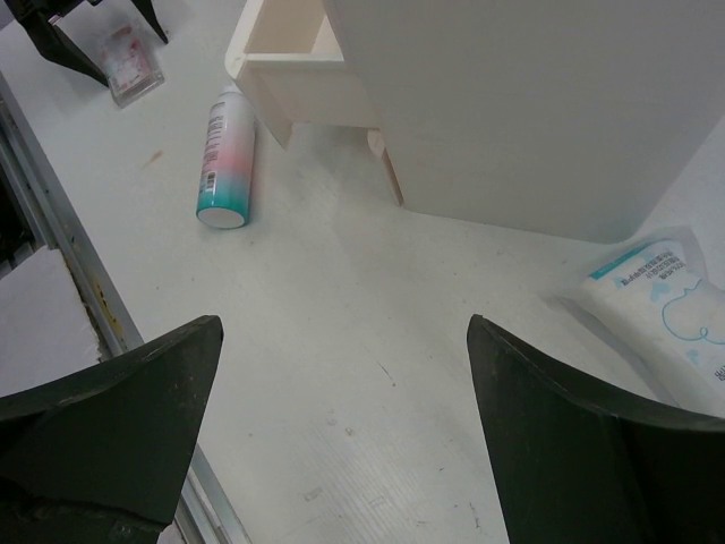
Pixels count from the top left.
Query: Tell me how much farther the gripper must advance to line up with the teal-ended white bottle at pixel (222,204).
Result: 20.8 centimeters along the approach axis.
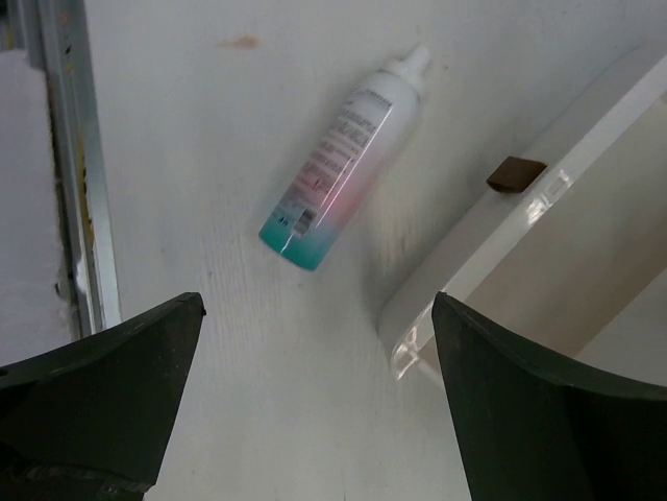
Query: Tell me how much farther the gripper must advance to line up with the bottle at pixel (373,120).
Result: 13.3 centimeters along the approach axis.
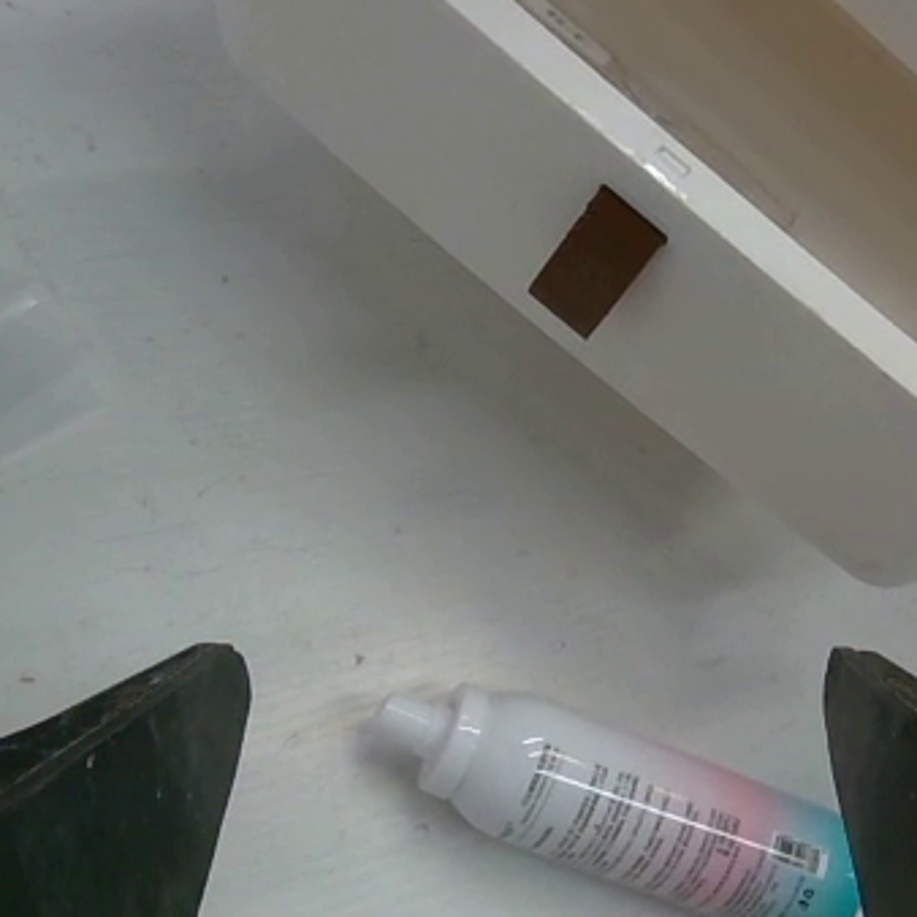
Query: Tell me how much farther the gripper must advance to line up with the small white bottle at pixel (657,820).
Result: 5.4 centimeters along the approach axis.
